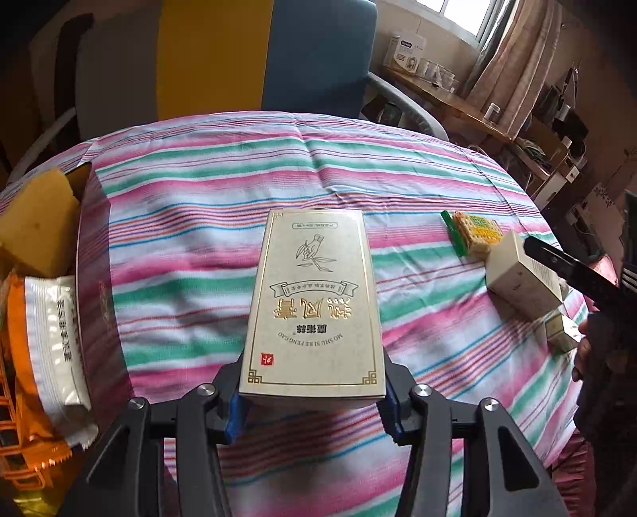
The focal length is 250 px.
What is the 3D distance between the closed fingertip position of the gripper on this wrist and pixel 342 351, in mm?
50

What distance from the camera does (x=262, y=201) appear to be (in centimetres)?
20.8

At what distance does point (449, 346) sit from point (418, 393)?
0.389ft

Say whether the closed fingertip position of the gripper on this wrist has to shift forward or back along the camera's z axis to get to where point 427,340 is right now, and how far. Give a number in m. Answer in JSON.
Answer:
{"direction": "forward", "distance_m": 0.035}

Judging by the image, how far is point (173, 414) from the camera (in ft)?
0.205

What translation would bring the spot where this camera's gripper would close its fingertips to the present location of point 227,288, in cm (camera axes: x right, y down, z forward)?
(-5.7, -2.8, 2.7)

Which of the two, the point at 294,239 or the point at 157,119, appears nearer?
the point at 294,239

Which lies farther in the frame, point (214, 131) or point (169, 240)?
point (214, 131)

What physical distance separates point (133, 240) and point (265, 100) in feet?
2.505

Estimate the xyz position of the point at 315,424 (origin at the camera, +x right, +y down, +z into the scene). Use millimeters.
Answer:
(1, 85, 124)

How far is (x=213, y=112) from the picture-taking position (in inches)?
25.40

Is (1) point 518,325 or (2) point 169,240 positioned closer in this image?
(2) point 169,240

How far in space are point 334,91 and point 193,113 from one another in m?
0.497

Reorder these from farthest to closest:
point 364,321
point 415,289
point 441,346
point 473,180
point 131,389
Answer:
1. point 473,180
2. point 415,289
3. point 441,346
4. point 131,389
5. point 364,321

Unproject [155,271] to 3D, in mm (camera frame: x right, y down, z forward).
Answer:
(-114, -5, 152)

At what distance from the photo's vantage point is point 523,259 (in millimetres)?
172

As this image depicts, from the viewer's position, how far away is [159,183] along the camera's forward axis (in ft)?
0.637

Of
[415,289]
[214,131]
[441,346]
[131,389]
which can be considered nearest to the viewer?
[131,389]

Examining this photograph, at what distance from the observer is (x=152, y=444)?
0.053m

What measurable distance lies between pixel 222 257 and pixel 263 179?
98 mm

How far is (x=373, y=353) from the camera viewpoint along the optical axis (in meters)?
0.082

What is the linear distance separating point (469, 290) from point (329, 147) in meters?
0.230

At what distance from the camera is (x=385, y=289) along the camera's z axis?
0.603 feet

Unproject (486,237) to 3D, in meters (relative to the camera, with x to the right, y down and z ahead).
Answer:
(0.199, -0.047, 0.227)

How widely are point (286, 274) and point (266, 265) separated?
0.010 m

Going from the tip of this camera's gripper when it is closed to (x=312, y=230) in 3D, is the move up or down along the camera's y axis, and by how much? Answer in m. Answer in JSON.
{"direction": "up", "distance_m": 0.057}

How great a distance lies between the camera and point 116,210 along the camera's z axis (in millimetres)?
172
